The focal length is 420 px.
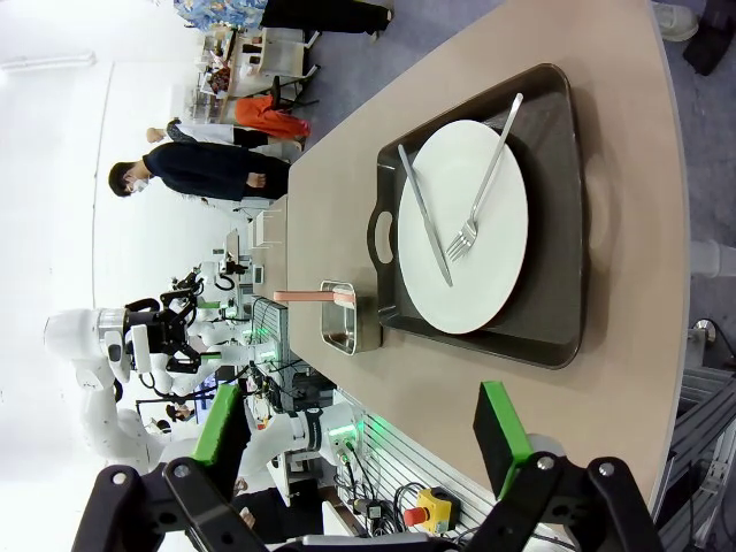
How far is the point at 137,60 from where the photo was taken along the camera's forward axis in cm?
384.9

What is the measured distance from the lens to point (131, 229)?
3.98 m

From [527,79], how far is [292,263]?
997 mm

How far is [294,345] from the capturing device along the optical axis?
1.26 metres

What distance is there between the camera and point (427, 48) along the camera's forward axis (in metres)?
2.10

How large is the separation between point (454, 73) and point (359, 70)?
2.81m

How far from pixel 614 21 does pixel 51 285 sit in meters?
4.88

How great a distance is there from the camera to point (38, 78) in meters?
3.26

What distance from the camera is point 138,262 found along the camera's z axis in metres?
4.04

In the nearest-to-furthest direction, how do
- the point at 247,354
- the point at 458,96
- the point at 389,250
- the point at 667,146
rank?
the point at 667,146 → the point at 458,96 → the point at 389,250 → the point at 247,354

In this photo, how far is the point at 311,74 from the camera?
3.96m

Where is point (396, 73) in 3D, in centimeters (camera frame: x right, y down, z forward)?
(17.3, -134.7, 243.6)

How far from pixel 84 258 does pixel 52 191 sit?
2.767ft

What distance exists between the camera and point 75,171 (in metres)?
3.62

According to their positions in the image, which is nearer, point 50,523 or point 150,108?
point 50,523

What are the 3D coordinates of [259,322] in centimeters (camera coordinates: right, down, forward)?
(-77.5, 27.5, 286.7)

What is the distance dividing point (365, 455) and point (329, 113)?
3.17 m

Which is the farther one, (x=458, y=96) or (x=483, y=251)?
(x=458, y=96)

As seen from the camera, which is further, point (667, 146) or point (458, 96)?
point (458, 96)

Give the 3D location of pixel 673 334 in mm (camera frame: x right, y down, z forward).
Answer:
(241, 40, 267)

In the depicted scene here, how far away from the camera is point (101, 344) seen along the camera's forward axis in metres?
0.61

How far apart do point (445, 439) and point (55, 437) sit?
15.970 feet

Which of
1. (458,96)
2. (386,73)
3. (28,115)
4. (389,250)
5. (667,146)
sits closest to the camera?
(667,146)
